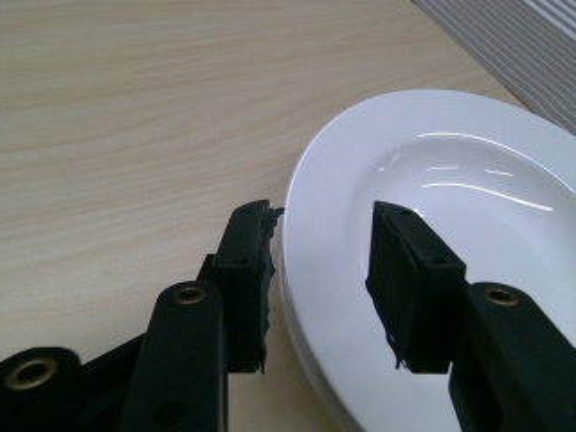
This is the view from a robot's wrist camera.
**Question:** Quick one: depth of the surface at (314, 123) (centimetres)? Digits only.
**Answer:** 28.2

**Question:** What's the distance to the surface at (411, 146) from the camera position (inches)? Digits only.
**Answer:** 8.8

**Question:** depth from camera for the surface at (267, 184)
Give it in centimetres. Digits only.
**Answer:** 24.3

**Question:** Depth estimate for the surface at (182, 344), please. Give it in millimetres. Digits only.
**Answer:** 61

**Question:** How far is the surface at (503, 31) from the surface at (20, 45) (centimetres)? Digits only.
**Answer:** 44.6

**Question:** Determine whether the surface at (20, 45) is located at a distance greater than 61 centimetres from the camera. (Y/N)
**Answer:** N.

